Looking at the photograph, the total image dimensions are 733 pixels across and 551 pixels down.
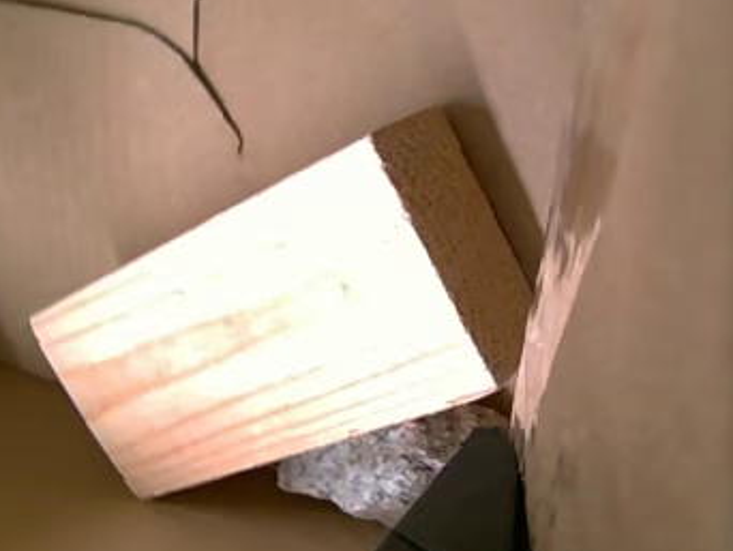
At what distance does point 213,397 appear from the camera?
20.6 centimetres

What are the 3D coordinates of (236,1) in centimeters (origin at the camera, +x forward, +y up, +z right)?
(21.7, 6.9, -3.2)

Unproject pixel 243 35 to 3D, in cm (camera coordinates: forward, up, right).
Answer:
(21.9, 6.1, -3.1)

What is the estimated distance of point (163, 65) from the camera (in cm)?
23.3

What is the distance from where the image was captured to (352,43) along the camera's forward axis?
0.204 meters

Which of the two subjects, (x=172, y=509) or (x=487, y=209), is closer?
(x=487, y=209)

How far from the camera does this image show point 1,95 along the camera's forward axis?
0.263m

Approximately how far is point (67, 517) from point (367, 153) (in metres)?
0.154

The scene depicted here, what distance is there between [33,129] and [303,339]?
0.129m

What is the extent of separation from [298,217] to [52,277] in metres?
0.140

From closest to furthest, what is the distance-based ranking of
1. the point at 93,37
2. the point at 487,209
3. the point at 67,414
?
the point at 487,209 < the point at 93,37 < the point at 67,414

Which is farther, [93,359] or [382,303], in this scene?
[93,359]

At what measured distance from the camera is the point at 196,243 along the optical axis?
187mm

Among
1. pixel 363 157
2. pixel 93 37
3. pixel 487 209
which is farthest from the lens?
pixel 93 37

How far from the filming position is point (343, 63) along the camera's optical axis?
0.679ft

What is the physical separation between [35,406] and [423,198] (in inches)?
7.19

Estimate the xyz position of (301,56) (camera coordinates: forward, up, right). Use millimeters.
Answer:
(212, 54, -16)

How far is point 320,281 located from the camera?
6.92 inches

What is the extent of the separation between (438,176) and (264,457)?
0.084 meters

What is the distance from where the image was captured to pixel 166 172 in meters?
0.243

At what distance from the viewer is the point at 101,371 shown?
22.2 centimetres

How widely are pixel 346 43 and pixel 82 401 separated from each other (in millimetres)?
118
